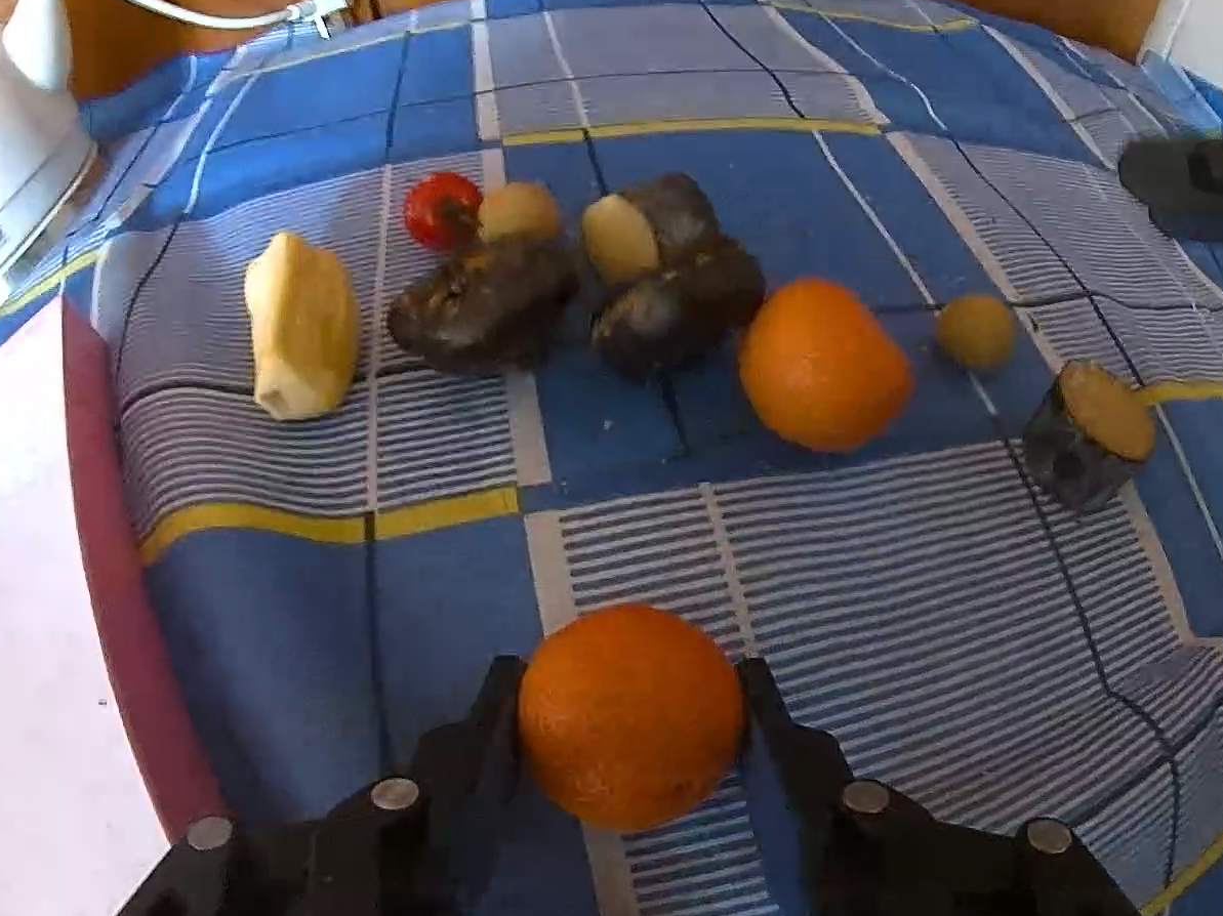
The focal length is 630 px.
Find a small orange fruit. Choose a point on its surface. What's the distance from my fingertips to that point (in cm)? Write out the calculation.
Where the fingertips would meet: pixel (625, 674), depth ≈ 13.1 cm
Small orange fruit: pixel (628, 699), depth ≈ 9.1 cm
Ahead = object depth - fingertip depth = 9.1 - 13.1 = -4.0 cm
Right of the fingertips ≈ 0.1 cm
Down from the fingertips ≈ -0.6 cm
Distance = sqrt(ahead^2 + right^2 + down^2) = sqrt((-4.0)^2 + 0.1^2 + (-0.6)^2) = 4.0 cm
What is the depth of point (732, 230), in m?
0.190
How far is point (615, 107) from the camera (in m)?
0.223
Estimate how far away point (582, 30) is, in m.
0.260
